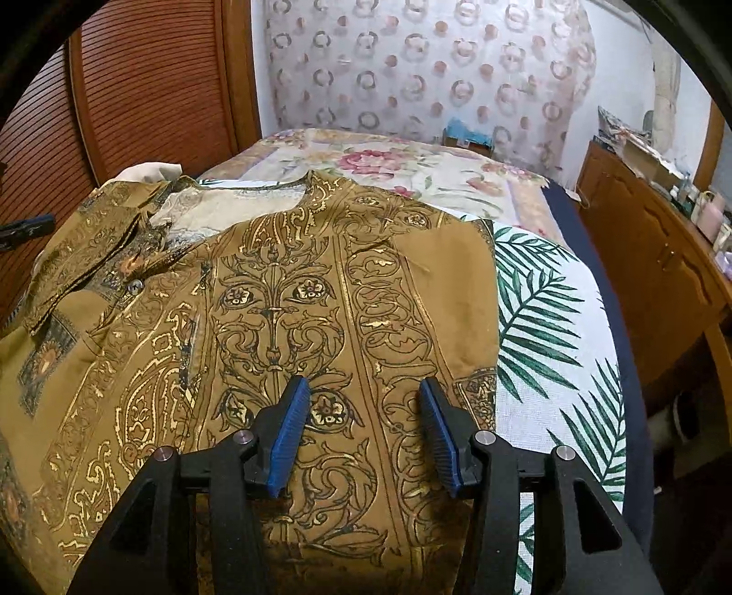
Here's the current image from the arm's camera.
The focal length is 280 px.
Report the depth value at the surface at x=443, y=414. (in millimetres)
89 mm or so.

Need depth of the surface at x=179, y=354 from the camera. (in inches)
It's 5.0 in away.

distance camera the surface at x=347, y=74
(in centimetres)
Close to 137.8 cm.

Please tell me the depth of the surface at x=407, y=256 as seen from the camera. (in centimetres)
The depth is 17.1 cm.

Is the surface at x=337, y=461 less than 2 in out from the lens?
Nope

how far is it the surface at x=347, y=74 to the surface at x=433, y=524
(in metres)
Just about 2.102 m.

